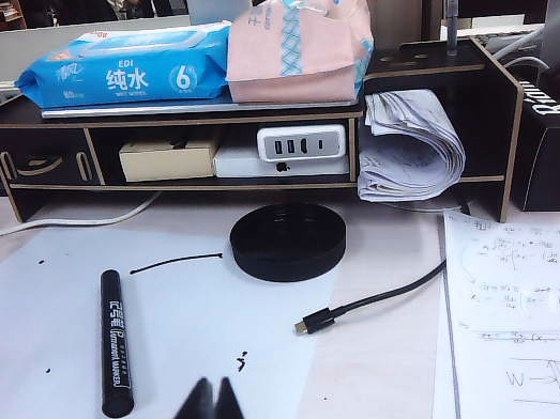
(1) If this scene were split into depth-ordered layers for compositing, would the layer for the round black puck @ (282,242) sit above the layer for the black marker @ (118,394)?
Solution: No.
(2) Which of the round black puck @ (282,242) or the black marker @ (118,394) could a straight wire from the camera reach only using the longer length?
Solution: The round black puck.
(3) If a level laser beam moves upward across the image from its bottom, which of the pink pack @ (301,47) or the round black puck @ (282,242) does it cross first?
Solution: The round black puck.
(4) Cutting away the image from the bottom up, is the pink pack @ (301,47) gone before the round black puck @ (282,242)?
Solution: No.
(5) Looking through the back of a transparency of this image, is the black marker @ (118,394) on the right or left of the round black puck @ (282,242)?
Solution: Right.
